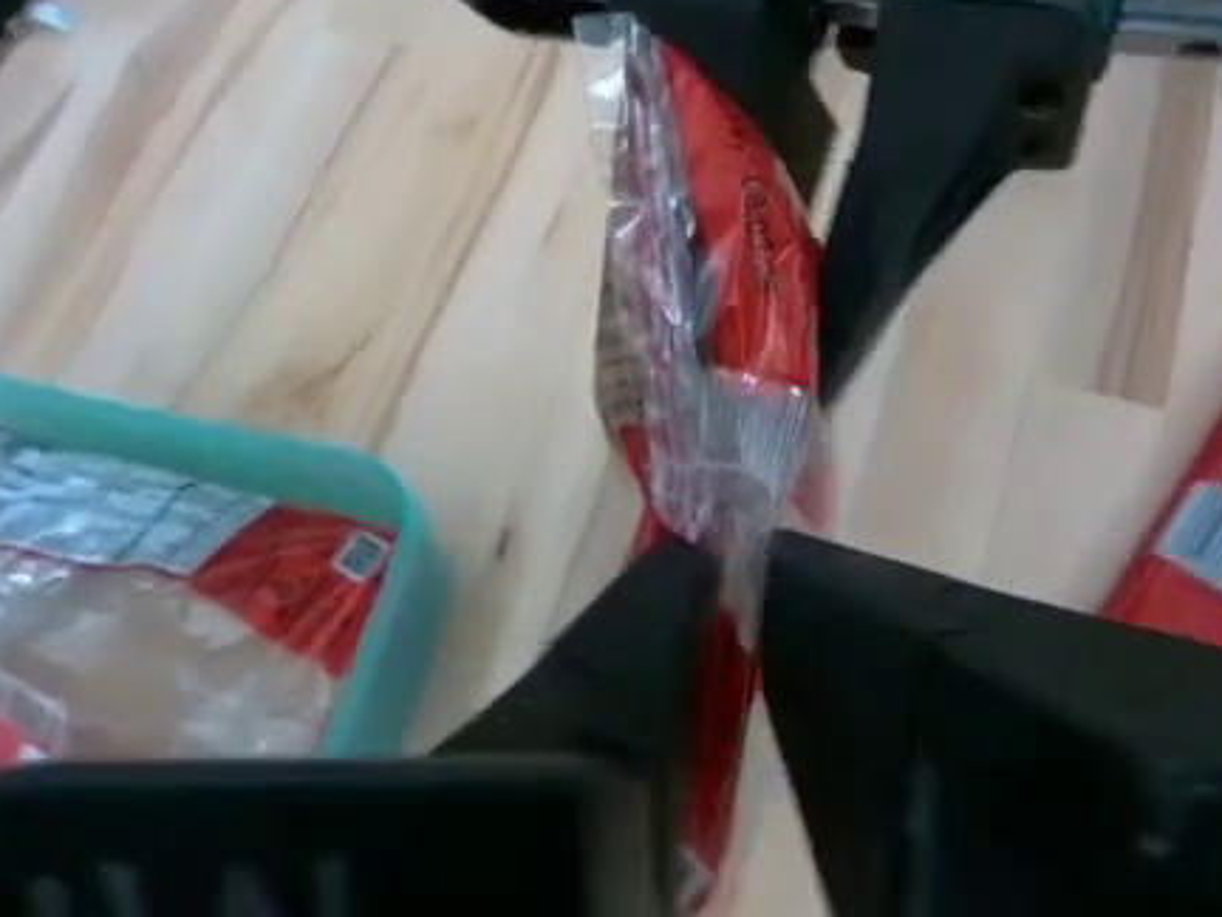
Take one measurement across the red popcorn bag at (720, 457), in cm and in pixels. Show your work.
Actual span ~ 2.2 cm
Edge pixels: (629, 462), (824, 453)
Span in pixels = sqrt((824 - 629)**2 + (462 - 453)**2) = 195 px
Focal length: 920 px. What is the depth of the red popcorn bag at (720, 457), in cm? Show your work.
Depth = focal length * actual span / span in pixels = 920 * 2.2 / 195 = 10.4 cm
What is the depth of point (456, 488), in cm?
30.3
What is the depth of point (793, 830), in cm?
26.0
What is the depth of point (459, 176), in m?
0.345
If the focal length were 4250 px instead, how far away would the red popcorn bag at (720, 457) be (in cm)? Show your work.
Depth = focal length * actual span / span in pixels = 4250 * 2.2 / 195 = 47.9 cm
